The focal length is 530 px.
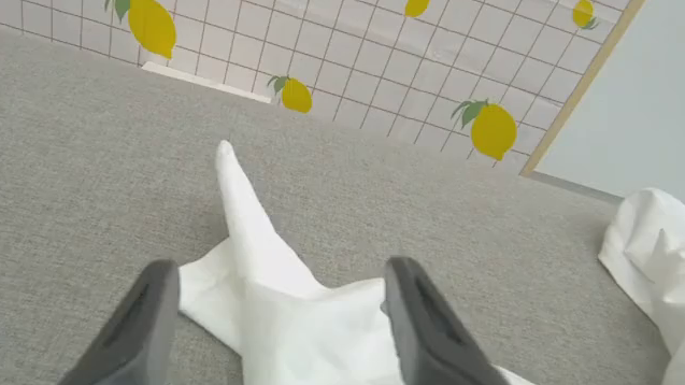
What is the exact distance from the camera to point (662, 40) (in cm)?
105.2

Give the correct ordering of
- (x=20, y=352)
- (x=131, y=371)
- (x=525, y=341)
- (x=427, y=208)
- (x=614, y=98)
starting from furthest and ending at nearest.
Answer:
(x=614, y=98)
(x=427, y=208)
(x=525, y=341)
(x=20, y=352)
(x=131, y=371)

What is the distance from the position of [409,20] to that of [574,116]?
1.538 feet

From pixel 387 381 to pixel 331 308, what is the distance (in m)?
0.032

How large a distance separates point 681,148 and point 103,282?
1256 millimetres

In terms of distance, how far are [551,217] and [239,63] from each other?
2.084ft

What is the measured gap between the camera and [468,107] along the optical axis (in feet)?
3.021

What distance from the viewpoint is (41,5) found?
2.668ft

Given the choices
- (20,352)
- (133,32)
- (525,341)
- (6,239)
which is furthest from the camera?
(133,32)

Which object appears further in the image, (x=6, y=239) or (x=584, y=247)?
(x=584, y=247)

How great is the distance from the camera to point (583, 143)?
116.6 cm

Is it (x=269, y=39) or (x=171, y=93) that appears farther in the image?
(x=269, y=39)

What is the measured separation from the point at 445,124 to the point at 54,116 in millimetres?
745

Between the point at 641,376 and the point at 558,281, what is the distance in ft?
0.202

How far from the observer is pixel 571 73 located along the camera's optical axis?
894 mm

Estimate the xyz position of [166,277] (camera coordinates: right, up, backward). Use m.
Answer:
(-0.035, -0.017, -0.101)

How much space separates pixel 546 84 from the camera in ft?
2.962

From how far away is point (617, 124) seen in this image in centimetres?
114.3

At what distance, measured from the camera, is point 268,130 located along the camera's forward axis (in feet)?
1.126

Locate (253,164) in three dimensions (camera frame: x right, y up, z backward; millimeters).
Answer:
(-51, 16, -296)

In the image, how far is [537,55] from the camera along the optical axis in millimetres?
878

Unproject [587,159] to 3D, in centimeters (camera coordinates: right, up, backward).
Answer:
(50.3, 6.6, -118.9)
